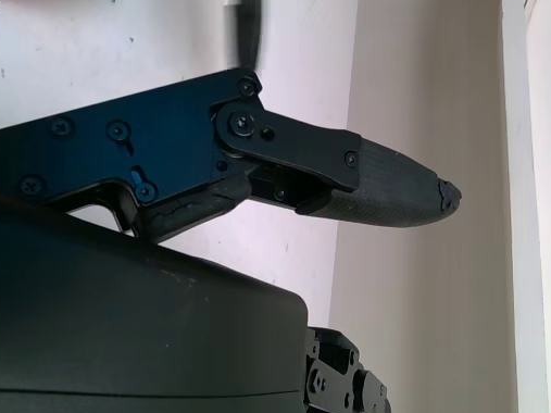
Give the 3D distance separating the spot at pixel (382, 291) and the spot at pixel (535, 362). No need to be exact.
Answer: It's about 25 centimetres.
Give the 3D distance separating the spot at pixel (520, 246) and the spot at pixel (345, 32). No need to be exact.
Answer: It's about 40 centimetres.
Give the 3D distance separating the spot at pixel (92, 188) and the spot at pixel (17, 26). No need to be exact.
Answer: It's about 18 centimetres.
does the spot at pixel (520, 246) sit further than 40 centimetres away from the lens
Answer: yes
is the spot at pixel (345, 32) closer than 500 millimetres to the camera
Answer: no
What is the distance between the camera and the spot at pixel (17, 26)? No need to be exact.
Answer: Around 20 centimetres.
